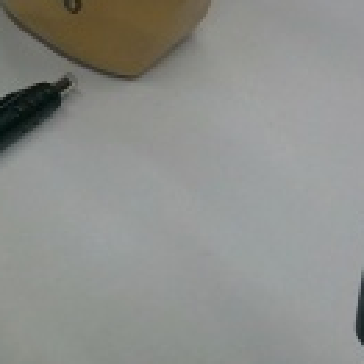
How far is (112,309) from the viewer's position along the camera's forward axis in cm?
16.8

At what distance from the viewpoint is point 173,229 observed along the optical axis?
191 mm

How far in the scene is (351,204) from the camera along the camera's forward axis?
0.704ft

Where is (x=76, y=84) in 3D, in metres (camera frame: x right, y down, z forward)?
(-0.039, -0.035, 0.218)

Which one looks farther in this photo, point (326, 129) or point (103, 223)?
point (326, 129)

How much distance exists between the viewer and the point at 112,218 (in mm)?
188

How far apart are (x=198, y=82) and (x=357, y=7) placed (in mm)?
97

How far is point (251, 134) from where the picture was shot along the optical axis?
0.224 metres

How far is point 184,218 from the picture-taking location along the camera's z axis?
19.5 centimetres

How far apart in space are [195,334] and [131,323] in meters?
0.018

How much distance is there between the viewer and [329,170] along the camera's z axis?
22.2 cm

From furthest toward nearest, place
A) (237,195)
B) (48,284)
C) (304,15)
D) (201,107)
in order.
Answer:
(304,15), (201,107), (237,195), (48,284)

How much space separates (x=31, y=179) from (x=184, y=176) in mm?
51

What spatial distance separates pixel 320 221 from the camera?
0.207 meters

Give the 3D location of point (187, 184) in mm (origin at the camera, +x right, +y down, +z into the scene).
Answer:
(1, 1, 203)

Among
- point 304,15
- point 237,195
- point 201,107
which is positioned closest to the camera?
point 237,195

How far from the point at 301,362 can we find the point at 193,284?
0.119 ft

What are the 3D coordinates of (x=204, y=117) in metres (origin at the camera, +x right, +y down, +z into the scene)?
(0.007, -0.023, 0.224)

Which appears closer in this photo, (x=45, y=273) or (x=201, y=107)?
(x=45, y=273)

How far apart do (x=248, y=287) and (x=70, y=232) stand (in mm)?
56

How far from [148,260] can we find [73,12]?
8.9cm

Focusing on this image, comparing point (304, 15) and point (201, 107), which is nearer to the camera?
point (201, 107)

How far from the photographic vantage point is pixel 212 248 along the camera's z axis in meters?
0.190
